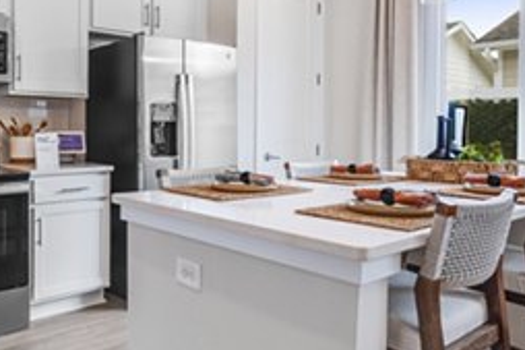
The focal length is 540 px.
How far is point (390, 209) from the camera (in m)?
1.626
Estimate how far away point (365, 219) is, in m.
1.543
